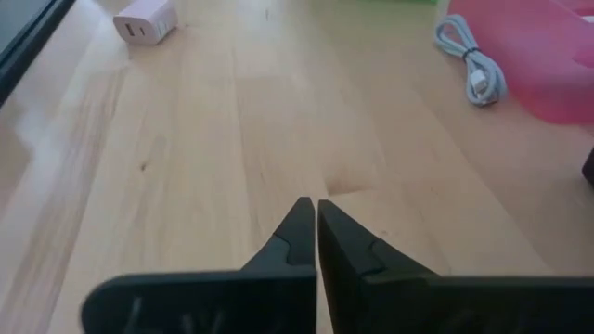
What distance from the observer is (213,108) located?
228mm

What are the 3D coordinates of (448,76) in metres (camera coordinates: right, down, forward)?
(0.126, -0.075, 0.248)

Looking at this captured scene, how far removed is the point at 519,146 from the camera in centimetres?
19.6

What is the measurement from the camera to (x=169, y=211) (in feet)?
0.555

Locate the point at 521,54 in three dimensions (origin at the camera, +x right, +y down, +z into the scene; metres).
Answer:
(0.163, -0.081, 0.216)

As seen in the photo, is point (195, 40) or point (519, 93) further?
point (195, 40)

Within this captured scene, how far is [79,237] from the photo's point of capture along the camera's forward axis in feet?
0.524

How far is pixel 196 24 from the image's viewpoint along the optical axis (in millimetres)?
321

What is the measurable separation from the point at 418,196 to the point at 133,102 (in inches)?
8.58

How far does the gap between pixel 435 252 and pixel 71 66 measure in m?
0.330

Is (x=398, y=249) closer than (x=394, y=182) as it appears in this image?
Yes

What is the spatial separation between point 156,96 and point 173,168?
0.084 metres

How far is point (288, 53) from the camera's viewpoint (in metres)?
0.277

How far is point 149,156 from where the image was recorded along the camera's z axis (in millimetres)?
197

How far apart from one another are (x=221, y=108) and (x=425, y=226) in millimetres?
161

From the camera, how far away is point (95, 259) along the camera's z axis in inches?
5.96

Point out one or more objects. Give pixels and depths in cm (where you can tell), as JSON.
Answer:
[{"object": "usb charger", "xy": [144, 21], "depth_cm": 27.6}, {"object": "pale coiled cable", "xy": [473, 60]}]

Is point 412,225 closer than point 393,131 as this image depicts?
Yes
